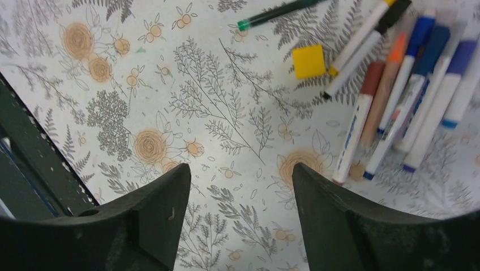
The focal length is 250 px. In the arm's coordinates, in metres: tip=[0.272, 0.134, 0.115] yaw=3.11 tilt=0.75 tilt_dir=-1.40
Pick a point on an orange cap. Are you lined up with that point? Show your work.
Orange cap: pixel (395, 56)
Spot straight below the gripper: (262, 141)
Offset right in the image ≈ 0.121 m
Offset up in the image ≈ 0.080 m
Image right, in the arm's axes = (cos(yaw), sin(yaw)) = (cos(3.11), sin(3.11)) = (-1.000, 0.032)
Image up, in the arm's axes = (-sin(yaw), cos(yaw)) = (-0.032, -1.000)
Move = offset right * image right + offset up * image up = 0.121 * (-1.000, 0.032) + 0.080 * (-0.032, -1.000) = (-0.124, -0.076) m
Target = tip + move = (0.272, 0.134) + (-0.124, -0.076) = (0.148, 0.058) m
Length of the move = sqrt((-0.124)^2 + (-0.076)^2) = 0.145 m
Lined up (within 0.02 m)? 0.145 >= 0.02, so no
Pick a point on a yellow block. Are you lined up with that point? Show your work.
Yellow block: pixel (309, 62)
Spot straight below the gripper: (262, 141)
Offset right in the image ≈ 0.045 m
Offset up in the image ≈ 0.075 m
Image right, in the arm's axes = (cos(yaw), sin(yaw)) = (cos(3.11), sin(3.11)) = (-1.000, 0.032)
Image up, in the arm's axes = (-sin(yaw), cos(yaw)) = (-0.032, -1.000)
Move = offset right * image right + offset up * image up = 0.045 * (-1.000, 0.032) + 0.075 * (-0.032, -1.000) = (-0.047, -0.074) m
Target = tip + move = (0.272, 0.134) + (-0.047, -0.074) = (0.225, 0.060) m
Length of the move = sqrt((-0.047)^2 + (-0.074)^2) = 0.088 m
Lined up (within 0.02 m)? 0.088 >= 0.02, so no
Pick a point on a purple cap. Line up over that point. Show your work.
Purple cap: pixel (467, 46)
Spot straight below the gripper: (262, 141)
Offset right in the image ≈ 0.174 m
Offset up in the image ≈ 0.087 m
Image right, in the arm's axes = (cos(yaw), sin(yaw)) = (cos(3.11), sin(3.11)) = (-1.000, 0.032)
Image up, in the arm's axes = (-sin(yaw), cos(yaw)) = (-0.032, -1.000)
Move = offset right * image right + offset up * image up = 0.174 * (-1.000, 0.032) + 0.087 * (-0.032, -1.000) = (-0.177, -0.081) m
Target = tip + move = (0.272, 0.134) + (-0.177, -0.081) = (0.095, 0.053) m
Length of the move = sqrt((-0.177)^2 + (-0.081)^2) = 0.195 m
Lined up before the move (within 0.02 m)? 0.195 >= 0.02, so no
